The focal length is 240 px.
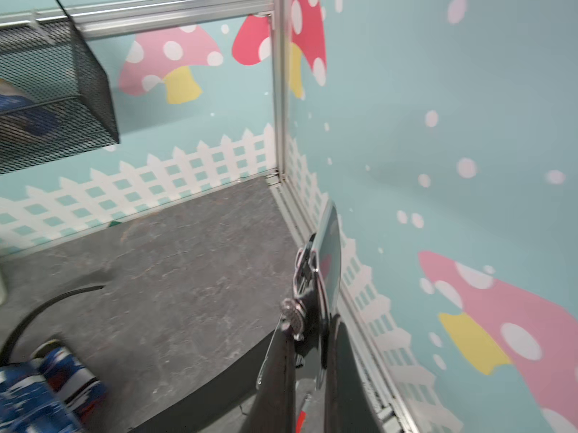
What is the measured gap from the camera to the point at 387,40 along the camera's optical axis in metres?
0.26

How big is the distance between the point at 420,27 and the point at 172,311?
0.64m

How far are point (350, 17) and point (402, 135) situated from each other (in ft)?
0.52

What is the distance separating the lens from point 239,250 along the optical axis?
0.66 meters

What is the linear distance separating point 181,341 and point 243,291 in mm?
158

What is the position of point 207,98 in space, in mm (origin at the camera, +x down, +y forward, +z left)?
(-252, 565, 183)

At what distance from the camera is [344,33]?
0.32 m

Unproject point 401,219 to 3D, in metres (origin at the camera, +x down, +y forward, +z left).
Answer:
(0.003, 0.328, -0.157)

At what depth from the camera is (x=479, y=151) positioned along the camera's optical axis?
0.20 meters

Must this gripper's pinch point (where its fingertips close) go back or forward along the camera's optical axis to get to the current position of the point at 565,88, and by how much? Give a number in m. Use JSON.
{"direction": "forward", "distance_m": 0.047}

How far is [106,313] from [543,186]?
74.7 cm

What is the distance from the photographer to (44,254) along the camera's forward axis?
63.3cm

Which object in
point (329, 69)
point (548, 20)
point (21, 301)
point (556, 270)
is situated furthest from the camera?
point (21, 301)

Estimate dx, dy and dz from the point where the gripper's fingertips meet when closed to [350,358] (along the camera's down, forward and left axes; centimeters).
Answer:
(-0.9, -2.1, -1.2)

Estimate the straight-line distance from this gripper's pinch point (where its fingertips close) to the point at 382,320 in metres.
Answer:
0.44

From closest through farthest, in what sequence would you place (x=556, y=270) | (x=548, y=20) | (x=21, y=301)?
(x=548, y=20)
(x=556, y=270)
(x=21, y=301)

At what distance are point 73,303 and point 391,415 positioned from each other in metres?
0.72

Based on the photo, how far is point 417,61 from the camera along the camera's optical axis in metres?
0.23

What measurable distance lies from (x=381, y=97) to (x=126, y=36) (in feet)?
1.43

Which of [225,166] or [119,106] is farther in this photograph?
[225,166]

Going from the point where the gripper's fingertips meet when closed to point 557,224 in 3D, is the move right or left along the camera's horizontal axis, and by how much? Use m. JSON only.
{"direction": "right", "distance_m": 0.194}

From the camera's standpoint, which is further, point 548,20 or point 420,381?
point 420,381

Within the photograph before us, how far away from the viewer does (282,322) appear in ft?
0.31

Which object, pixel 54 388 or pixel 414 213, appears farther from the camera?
pixel 54 388

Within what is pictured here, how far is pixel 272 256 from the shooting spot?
65.5cm

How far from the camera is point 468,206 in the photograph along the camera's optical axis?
0.23 metres

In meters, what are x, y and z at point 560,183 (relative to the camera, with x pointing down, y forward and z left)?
(-0.022, 0.159, -0.193)
